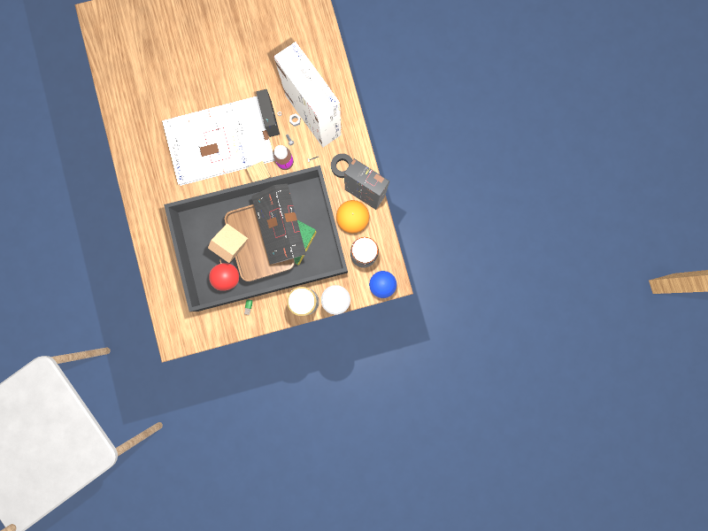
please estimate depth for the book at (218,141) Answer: about 1.34 m
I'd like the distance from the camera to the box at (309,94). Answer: about 1.14 m
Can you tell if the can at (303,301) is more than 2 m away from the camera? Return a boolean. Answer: false
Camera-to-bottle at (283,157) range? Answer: about 1.27 m
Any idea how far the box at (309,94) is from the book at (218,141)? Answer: about 0.32 m
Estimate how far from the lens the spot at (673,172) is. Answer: about 2.31 m
